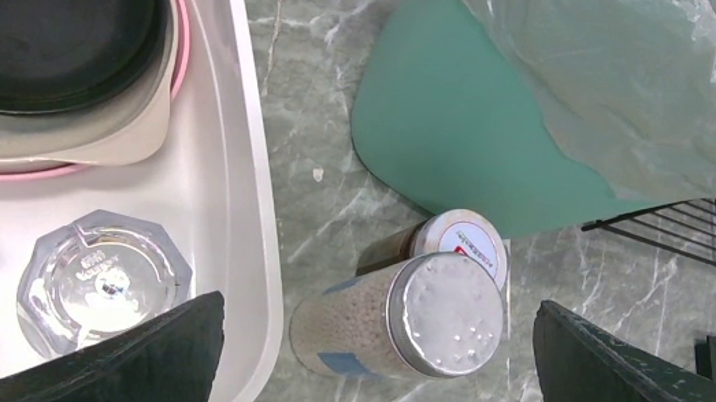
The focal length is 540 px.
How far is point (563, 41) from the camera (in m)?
0.221
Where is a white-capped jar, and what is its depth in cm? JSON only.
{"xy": [419, 317], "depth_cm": 23.3}
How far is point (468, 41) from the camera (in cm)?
26.9
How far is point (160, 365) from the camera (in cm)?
11.1
